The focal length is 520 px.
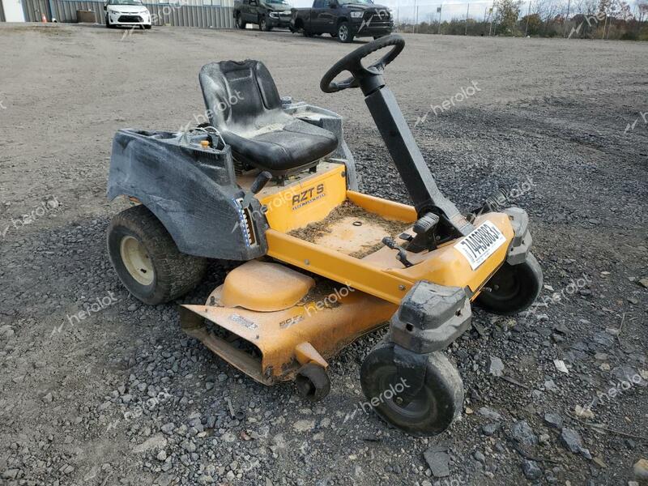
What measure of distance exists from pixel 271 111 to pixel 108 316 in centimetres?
178

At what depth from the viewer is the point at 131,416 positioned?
2.55 metres

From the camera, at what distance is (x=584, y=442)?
2400mm

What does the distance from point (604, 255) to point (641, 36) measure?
19.4 meters

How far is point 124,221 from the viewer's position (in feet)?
10.8

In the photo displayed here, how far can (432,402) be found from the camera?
229 cm

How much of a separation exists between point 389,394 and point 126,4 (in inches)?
727

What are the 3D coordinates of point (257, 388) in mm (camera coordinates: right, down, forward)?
(-350, 762, 2738)

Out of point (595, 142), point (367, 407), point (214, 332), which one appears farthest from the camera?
point (595, 142)

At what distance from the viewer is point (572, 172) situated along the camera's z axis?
5.70 m

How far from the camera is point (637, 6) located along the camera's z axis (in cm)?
1955

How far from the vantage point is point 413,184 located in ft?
8.79

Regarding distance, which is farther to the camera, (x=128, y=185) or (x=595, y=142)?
(x=595, y=142)

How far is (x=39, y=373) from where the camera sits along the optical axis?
284 cm

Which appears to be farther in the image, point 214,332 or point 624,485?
point 214,332

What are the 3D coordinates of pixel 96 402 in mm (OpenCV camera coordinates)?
(-1146, 807, 2635)

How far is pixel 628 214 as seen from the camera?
4680 mm

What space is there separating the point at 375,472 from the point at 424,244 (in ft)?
3.67

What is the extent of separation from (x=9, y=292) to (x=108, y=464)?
6.05ft

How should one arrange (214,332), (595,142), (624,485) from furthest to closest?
1. (595,142)
2. (214,332)
3. (624,485)

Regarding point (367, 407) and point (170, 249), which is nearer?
point (367, 407)

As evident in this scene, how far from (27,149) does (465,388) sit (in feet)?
19.4

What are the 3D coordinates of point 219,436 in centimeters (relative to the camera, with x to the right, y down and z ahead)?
(-49, 91, 245)
